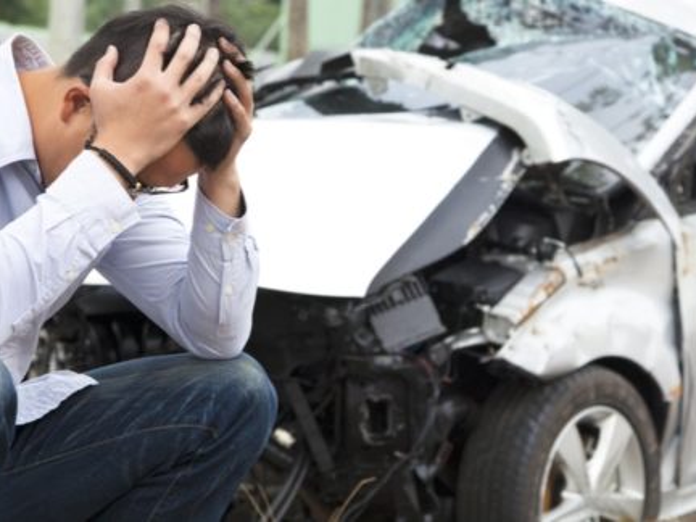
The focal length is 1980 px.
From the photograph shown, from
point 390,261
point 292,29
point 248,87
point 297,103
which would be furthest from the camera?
point 292,29

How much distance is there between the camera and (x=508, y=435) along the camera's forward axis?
4.84 m

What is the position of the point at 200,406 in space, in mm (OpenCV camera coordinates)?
(-270, 268, 3637)

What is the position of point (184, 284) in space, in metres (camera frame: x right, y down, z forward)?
(-0.30, 0.04, 3.64)

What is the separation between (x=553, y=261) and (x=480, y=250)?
203mm

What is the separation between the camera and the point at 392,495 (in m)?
4.74

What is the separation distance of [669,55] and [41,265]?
127 inches

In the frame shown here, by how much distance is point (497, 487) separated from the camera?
4816mm

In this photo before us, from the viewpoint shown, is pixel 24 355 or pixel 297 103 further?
pixel 297 103

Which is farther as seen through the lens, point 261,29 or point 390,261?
point 261,29

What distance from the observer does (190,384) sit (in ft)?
12.0

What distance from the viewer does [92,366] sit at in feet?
16.5

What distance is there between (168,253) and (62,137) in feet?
1.56

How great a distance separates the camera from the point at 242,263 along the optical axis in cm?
358

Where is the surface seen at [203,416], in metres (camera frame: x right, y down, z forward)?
(-0.26, 0.29, 3.64)

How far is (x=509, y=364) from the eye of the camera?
4.78m

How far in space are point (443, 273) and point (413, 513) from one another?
62 centimetres

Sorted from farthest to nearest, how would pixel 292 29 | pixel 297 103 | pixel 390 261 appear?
1. pixel 292 29
2. pixel 297 103
3. pixel 390 261

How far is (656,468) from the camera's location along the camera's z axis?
5.27 metres

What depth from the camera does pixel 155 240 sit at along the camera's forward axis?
3.73 metres

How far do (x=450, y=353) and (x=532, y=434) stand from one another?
298mm

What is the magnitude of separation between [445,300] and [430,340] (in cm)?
15

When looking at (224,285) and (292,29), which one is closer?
(224,285)
